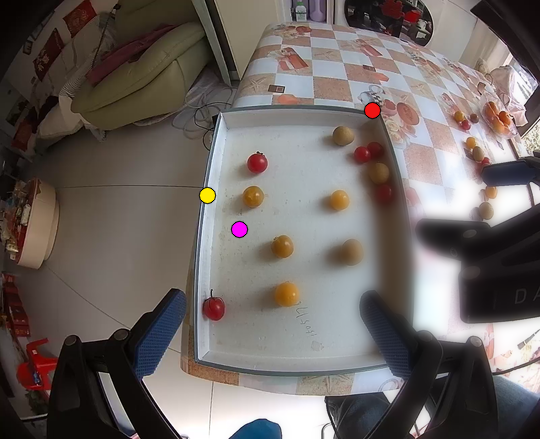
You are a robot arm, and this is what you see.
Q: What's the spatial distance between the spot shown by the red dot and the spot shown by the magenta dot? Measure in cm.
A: ~26.6 centimetres
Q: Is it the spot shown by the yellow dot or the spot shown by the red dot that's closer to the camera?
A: the spot shown by the yellow dot
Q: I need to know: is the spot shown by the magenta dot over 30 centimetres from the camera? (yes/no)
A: no
